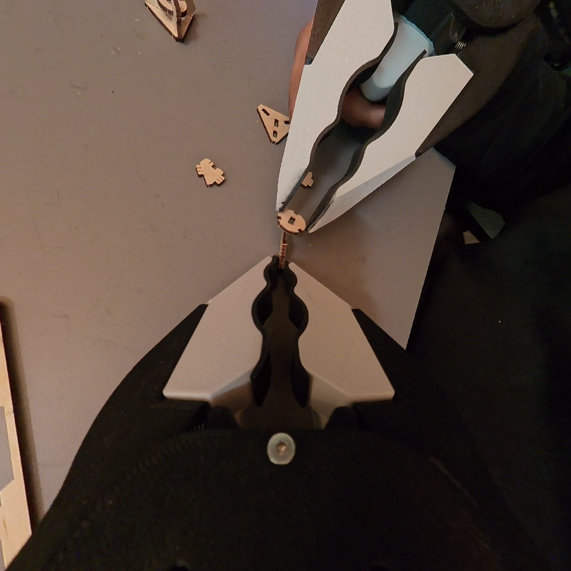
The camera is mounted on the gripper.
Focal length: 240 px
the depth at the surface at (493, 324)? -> approx. 18.2 centimeters
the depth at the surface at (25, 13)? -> approx. 12.5 centimeters
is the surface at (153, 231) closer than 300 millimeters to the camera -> yes
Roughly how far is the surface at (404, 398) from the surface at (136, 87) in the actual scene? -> approx. 20.4 centimeters
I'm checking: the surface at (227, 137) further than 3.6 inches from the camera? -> yes
